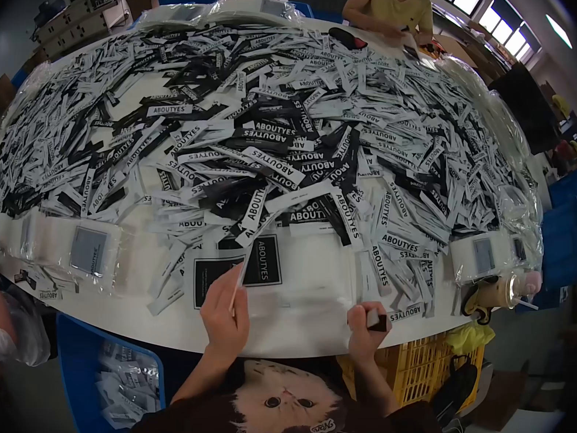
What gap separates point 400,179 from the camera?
1.597 feet

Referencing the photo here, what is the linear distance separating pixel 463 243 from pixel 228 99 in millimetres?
675

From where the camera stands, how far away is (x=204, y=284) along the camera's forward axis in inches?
13.30

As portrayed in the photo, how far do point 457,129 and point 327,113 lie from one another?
0.52 metres

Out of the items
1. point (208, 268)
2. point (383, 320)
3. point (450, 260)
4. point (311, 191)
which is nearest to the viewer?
point (383, 320)

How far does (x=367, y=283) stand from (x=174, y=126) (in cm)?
53.7

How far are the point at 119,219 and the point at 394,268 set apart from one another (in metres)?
0.57

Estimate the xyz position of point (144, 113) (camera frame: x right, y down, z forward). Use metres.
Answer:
(-0.373, -0.268, 0.451)

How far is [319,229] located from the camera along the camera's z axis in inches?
14.95

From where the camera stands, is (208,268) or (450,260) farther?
(450,260)

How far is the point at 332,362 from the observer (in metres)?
0.45

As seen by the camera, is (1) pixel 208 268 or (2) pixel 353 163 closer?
(1) pixel 208 268

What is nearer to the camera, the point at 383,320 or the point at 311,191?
the point at 383,320

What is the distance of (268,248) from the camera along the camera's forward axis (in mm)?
375

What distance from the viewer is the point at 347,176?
44.6 cm

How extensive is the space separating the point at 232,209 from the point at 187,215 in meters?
0.08

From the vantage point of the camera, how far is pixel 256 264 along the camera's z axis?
0.36 metres

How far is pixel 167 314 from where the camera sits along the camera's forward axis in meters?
0.33

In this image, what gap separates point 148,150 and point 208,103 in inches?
7.36

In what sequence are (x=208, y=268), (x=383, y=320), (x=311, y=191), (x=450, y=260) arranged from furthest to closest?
(x=450, y=260) > (x=311, y=191) > (x=208, y=268) > (x=383, y=320)

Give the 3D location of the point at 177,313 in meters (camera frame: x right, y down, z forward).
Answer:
(-0.194, 0.172, 0.337)

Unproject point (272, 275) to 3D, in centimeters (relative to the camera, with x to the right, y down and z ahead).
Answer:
(-2.5, 9.6, 35.8)

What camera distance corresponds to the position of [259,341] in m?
0.34
